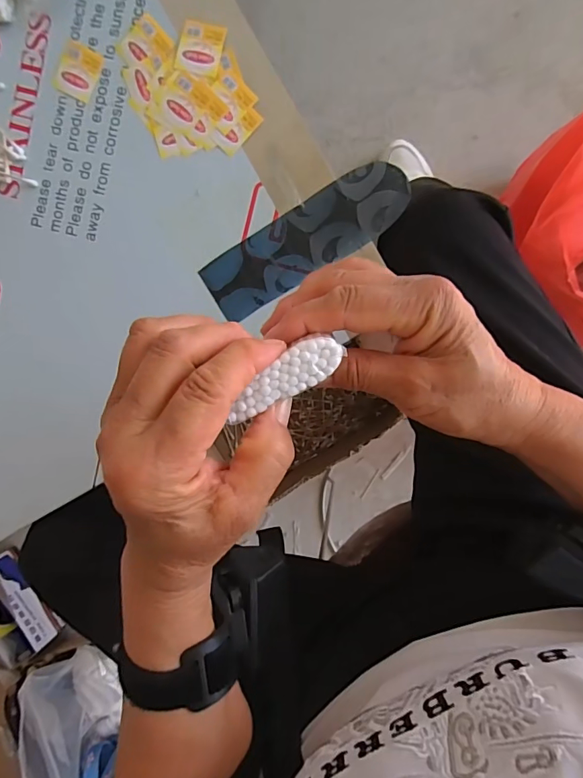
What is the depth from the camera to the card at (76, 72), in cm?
41.1
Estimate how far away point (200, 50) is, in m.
0.391
